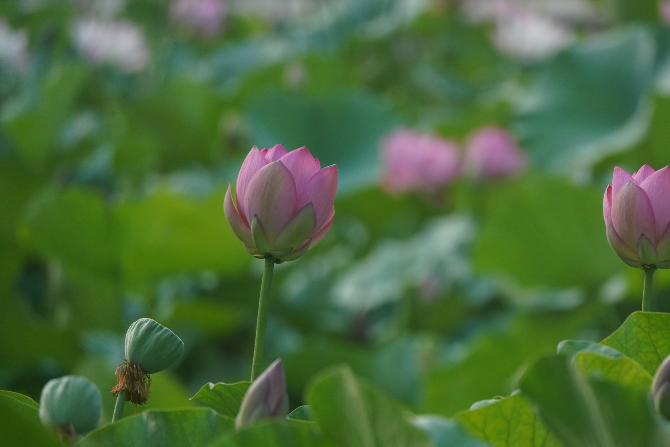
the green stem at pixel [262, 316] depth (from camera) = 126cm
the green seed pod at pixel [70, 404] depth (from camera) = 117cm
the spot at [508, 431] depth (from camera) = 119cm
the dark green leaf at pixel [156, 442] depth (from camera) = 114cm
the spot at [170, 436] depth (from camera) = 115cm
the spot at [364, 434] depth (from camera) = 106cm
